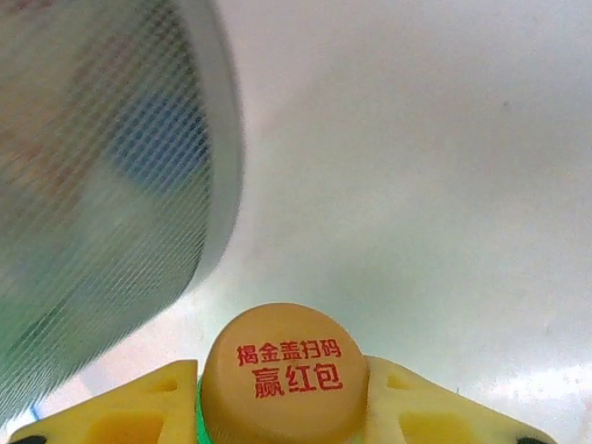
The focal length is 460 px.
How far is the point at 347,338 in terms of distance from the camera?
8.5 cm

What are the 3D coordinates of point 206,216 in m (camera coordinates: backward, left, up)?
(-0.167, 0.033, 0.002)

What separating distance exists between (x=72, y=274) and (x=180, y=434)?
3.00 inches

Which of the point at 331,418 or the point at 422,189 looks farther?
the point at 422,189

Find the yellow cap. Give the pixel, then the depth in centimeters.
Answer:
[282,387], 7.5 centimeters

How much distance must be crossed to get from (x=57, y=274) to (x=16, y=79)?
0.050 metres

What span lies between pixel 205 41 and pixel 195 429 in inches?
4.97

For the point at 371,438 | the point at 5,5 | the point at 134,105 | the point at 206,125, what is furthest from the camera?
the point at 206,125

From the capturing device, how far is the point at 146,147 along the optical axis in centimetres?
13.4

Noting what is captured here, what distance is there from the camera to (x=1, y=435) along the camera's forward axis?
15.3 centimetres

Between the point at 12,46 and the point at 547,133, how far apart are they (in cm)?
13.0

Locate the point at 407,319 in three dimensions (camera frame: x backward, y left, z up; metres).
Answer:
(-0.155, -0.037, -0.033)

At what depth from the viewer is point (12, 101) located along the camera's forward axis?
10.4 centimetres

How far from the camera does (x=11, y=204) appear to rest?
0.104m

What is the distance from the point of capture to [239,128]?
167 mm

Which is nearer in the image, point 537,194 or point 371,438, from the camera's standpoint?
point 371,438

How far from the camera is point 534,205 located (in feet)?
0.392

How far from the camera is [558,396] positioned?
134mm
